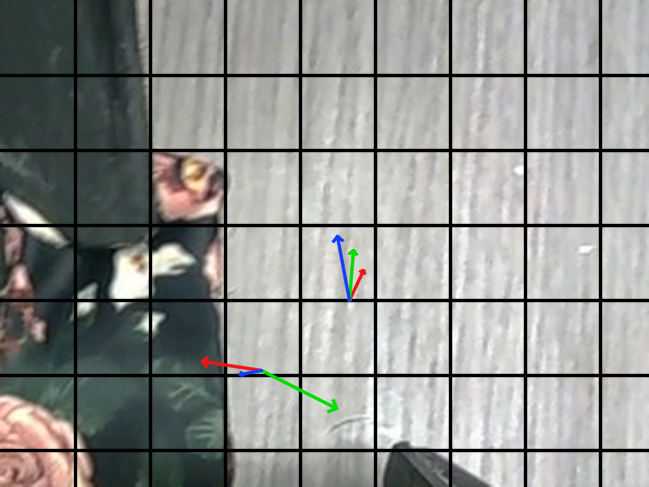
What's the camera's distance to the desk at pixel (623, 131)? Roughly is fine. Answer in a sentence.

The desk at pixel (623, 131) is at a depth of 18 cm.

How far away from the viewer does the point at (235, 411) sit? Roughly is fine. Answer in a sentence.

The distance from the camera to the point at (235, 411) is 16 cm.

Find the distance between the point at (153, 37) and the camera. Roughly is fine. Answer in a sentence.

Along the camera's viewing axis, the point at (153, 37) is 17 cm out.

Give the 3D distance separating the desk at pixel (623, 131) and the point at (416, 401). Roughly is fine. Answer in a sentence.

A string stretched from the desk at pixel (623, 131) to the point at (416, 401) would measure 6 cm.

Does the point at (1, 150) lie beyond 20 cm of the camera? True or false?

false

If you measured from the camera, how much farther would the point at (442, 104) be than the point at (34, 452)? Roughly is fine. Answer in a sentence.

The point at (442, 104) is farther from the camera than the point at (34, 452) by 5 cm.

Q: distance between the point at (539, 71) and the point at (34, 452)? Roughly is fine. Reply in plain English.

Straight-line distance, the point at (539, 71) to the point at (34, 452): 11 cm.

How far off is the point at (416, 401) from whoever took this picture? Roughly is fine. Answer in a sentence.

From where the picture was taken, the point at (416, 401) is about 16 cm away.

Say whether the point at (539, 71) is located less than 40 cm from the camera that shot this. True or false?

true

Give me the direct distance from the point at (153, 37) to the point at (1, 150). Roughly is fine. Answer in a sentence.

Between the point at (153, 37) and the point at (1, 150), the distance is 5 cm.

